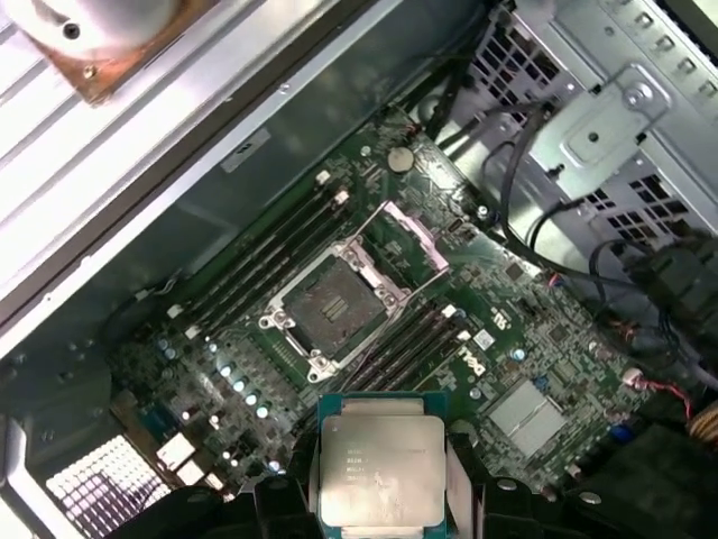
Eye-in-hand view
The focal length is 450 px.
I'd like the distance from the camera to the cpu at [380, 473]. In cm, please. 15.0 cm
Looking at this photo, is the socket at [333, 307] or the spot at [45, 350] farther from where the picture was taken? the socket at [333, 307]
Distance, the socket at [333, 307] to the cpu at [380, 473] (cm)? 19.6 cm
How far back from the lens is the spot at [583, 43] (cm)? 26.6 cm
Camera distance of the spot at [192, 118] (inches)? 14.3 in
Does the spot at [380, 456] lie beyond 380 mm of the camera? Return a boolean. false
